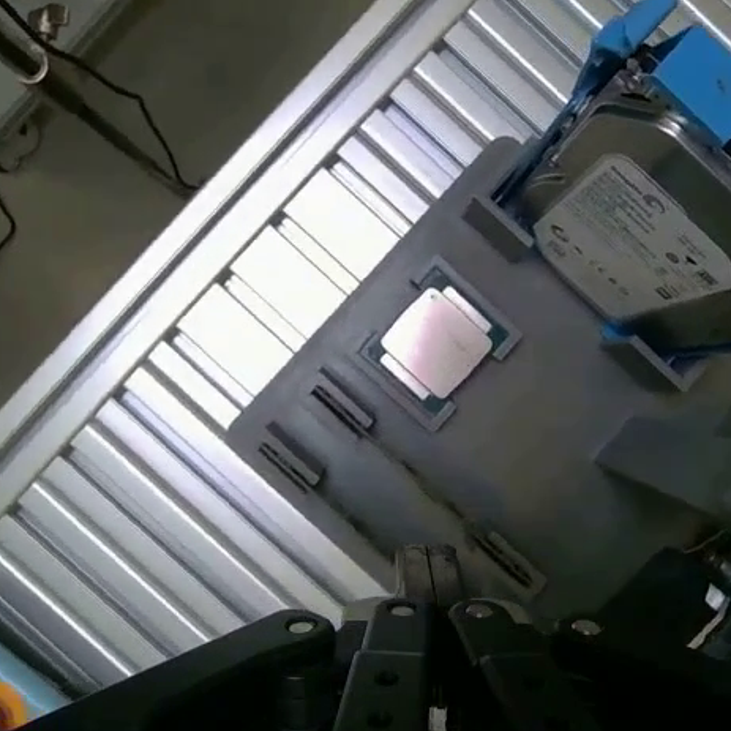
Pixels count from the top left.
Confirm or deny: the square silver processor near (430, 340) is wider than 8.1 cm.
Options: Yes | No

No

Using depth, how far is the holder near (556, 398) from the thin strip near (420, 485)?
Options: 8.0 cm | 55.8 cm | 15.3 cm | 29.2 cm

8.0 cm

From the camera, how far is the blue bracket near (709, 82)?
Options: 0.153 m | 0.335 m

0.153 m

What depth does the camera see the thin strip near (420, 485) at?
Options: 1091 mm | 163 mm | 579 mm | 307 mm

307 mm

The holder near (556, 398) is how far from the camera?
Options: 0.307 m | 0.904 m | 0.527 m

0.307 m

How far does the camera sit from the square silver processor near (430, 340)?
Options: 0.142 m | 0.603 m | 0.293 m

0.293 m

